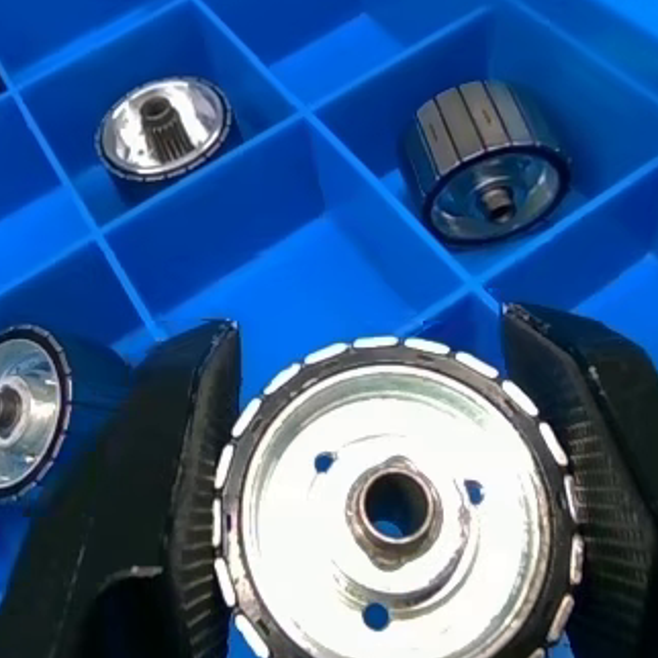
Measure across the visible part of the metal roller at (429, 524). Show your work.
Real size ≈ 3.6 cm
Edge pixels: (215, 521), (575, 527)
Size in the image = √((575 - 215)² + (527 - 521)²) = 360 px
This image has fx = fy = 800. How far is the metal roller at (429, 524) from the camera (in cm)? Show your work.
Depth = focal length · real size / size in the image = 800 · 3.6 / 360 = 8.0 cm
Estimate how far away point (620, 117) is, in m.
0.163
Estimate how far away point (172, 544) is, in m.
0.067
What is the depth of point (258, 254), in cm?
19.5
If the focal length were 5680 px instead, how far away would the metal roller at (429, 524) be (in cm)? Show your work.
Depth = focal length · real size / size in the image = 5680 · 3.6 / 360 = 56.8 cm
